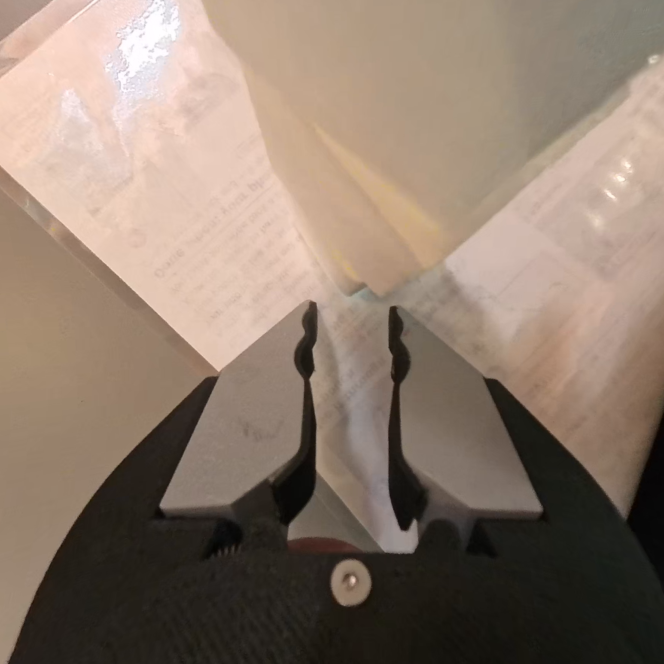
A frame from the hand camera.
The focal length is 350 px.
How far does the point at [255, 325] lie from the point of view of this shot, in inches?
6.0 in.

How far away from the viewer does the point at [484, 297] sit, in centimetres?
15.1 cm.

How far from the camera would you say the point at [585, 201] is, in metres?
0.152 m.

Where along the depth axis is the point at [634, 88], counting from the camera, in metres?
0.154 m.

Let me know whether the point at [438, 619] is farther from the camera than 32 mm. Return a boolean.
True

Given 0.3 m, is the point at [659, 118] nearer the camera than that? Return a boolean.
True

